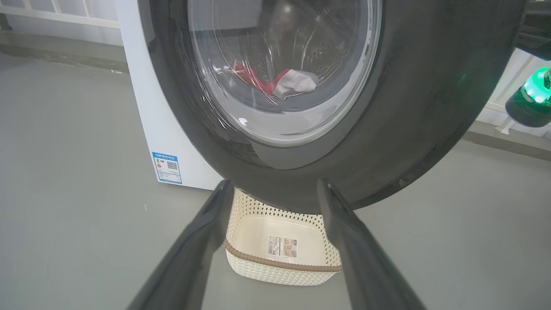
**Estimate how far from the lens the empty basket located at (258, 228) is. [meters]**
0.618 m from the camera.

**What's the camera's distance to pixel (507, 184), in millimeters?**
Somewhere near 1059 mm.

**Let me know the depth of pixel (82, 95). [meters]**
That's 1.012 m.

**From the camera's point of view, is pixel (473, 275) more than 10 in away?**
Yes

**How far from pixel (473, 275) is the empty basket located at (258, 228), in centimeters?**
It's about 67.8 cm.

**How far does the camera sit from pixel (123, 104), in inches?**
Approximately 39.4 in.

